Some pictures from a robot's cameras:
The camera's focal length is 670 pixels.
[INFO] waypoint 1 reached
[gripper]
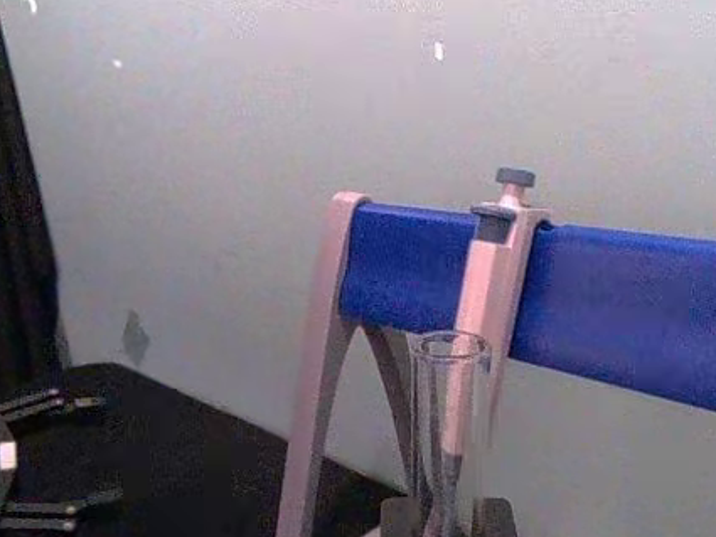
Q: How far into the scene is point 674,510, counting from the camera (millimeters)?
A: The depth is 399mm.
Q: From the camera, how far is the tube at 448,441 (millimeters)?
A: 130mm from the camera.
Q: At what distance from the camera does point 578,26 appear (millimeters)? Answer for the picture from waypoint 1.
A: Looks like 393mm.
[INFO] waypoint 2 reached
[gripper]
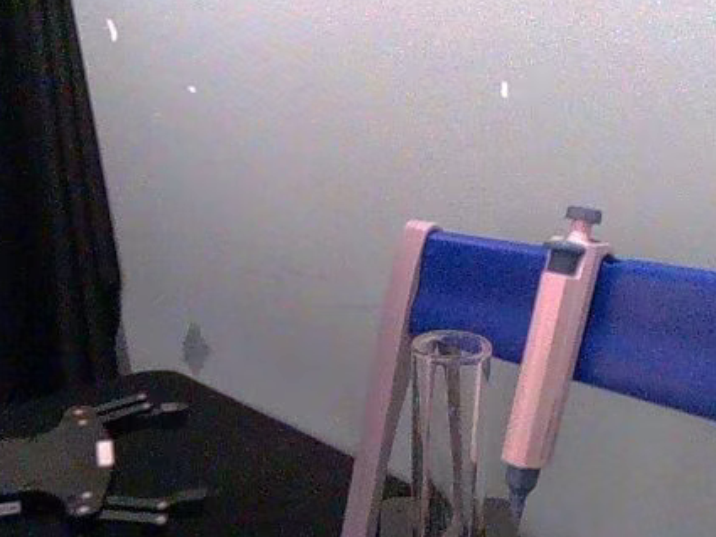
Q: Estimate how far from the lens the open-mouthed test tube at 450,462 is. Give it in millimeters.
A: 130mm from the camera.
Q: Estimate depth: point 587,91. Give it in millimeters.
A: The depth is 444mm.
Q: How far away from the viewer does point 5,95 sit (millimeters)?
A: It's about 962mm away.
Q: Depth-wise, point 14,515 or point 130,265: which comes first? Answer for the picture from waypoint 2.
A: The closer one is point 14,515.
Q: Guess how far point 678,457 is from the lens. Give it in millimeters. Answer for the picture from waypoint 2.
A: Looks like 428mm.
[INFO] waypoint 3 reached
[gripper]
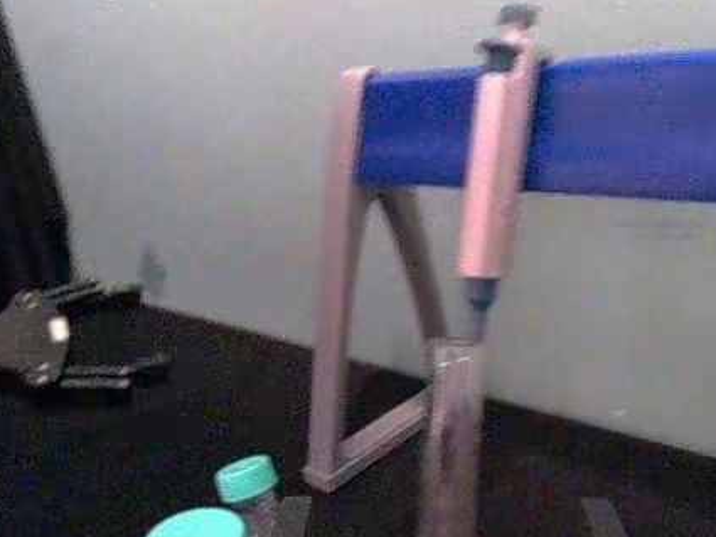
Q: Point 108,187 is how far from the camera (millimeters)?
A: I'd say 900mm.
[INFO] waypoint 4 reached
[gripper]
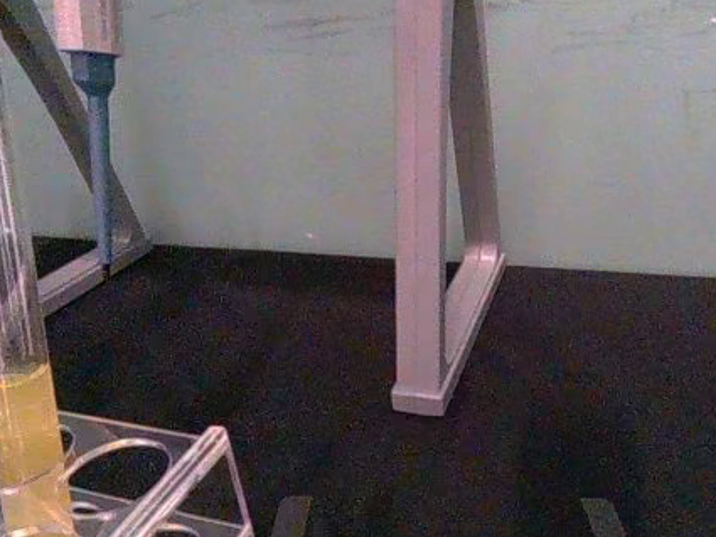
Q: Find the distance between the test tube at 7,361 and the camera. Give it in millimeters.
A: Looks like 197mm.
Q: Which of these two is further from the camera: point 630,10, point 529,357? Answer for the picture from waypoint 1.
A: That would be point 630,10.
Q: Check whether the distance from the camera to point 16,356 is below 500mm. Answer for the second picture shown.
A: no
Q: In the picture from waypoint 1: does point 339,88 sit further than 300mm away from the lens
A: yes
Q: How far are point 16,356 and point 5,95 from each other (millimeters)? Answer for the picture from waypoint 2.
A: My estimate is 367mm.
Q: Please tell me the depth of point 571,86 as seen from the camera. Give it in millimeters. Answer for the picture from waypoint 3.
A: It's about 328mm away.
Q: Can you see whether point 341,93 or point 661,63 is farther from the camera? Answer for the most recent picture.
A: I think point 341,93.
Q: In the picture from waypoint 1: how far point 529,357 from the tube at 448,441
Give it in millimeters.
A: Around 193mm, point to point.
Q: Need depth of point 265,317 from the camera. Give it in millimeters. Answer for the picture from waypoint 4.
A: 414mm, roughly.
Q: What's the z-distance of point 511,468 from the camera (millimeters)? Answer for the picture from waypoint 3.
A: Close to 445mm.
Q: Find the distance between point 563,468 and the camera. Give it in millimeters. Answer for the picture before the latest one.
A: I'd estimate 437mm.
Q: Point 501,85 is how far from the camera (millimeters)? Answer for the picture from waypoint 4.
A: Approximately 407mm.
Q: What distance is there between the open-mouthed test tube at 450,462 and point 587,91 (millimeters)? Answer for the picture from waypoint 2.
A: It's about 377mm.
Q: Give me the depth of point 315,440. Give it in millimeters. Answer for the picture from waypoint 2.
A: It's roughly 718mm from the lens.
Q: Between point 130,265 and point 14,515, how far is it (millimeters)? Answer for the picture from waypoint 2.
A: Roughly 636mm in a straight line.
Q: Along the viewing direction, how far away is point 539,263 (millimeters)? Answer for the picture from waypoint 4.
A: Around 442mm.
